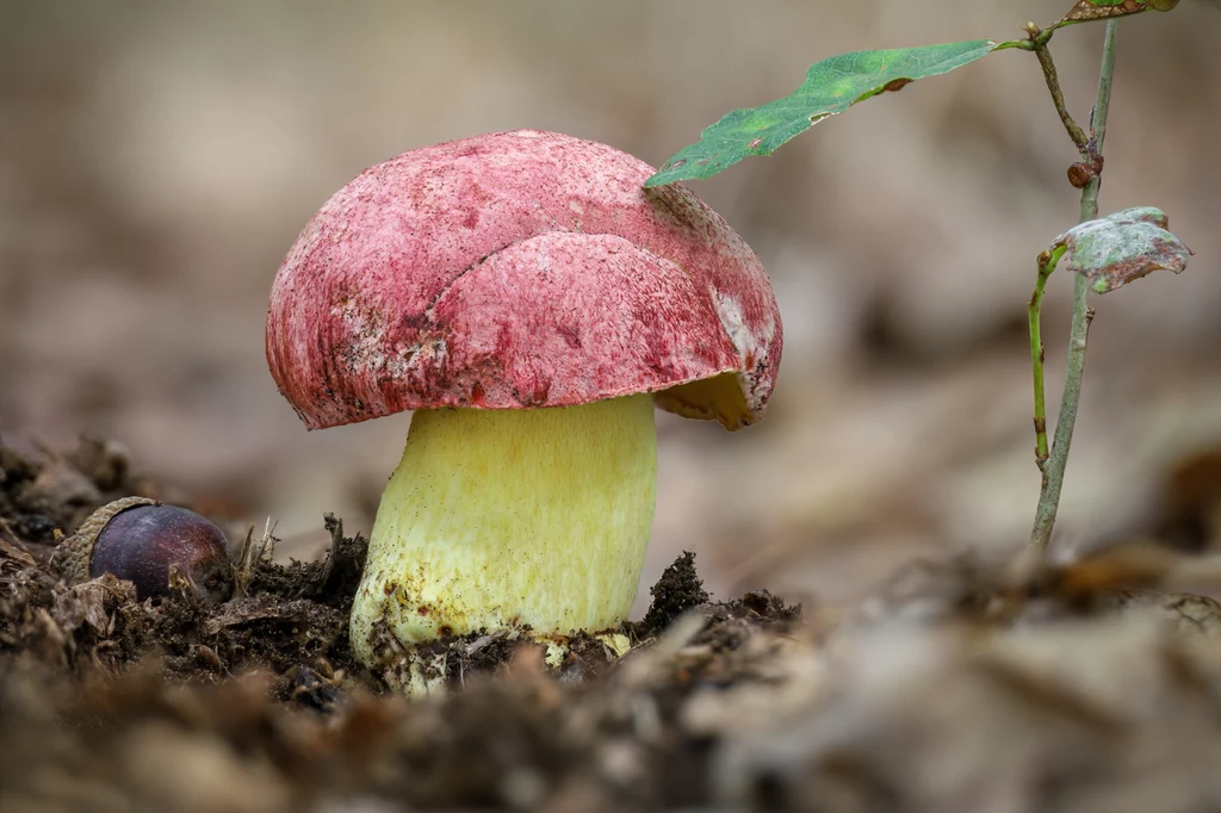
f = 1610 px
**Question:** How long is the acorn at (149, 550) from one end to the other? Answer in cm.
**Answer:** Around 2.7 centimeters

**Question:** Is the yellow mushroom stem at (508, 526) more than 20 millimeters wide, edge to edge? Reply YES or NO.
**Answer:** YES

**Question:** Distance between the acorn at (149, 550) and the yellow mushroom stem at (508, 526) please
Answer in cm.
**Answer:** Around 6.0 centimeters

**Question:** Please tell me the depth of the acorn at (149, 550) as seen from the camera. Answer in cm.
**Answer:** Around 25.0 centimeters

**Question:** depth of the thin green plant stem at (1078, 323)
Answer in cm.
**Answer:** Around 21.4 centimeters

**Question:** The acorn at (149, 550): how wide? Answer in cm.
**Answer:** Around 1.6 centimeters

